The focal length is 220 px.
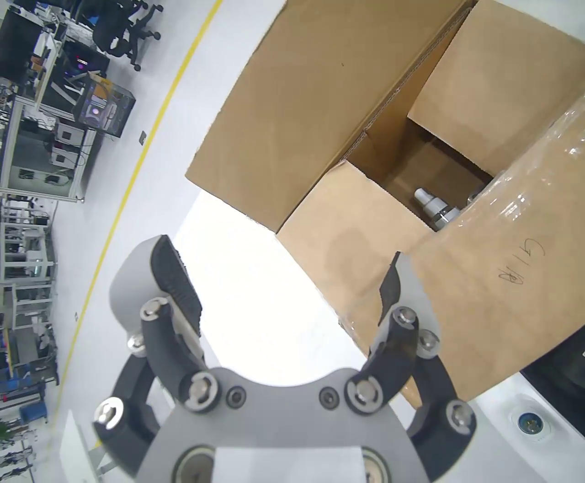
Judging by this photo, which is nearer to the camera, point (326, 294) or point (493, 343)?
point (493, 343)

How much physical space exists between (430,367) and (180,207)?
72.73 inches

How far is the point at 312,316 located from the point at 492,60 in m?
0.409

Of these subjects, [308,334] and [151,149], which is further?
[151,149]

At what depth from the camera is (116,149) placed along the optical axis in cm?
234.2

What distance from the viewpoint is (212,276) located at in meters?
0.572

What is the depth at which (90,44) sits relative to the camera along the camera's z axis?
8.281 ft

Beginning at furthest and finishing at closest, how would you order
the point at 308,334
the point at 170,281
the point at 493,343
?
the point at 308,334 > the point at 493,343 > the point at 170,281

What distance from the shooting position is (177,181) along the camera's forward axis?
67.33 inches

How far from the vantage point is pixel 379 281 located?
0.675ft

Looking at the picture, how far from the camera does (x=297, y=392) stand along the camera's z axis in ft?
0.199

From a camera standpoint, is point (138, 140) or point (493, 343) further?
point (138, 140)

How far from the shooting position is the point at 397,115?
238 mm

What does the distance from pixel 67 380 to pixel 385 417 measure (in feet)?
17.113

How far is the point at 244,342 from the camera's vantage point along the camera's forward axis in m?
0.508

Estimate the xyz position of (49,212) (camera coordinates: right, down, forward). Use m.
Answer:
(-4.641, -0.622, 3.988)

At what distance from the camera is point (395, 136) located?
0.267 meters

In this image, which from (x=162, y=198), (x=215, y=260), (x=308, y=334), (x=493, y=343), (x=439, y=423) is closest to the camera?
(x=439, y=423)

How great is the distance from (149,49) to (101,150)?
1.324 m

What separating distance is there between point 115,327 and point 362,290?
2876mm

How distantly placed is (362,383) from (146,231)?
2266 millimetres

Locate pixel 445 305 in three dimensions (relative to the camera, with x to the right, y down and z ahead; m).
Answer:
(0.133, 0.051, 0.175)

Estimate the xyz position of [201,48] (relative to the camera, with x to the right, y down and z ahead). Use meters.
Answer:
(-0.658, -1.533, 1.624)
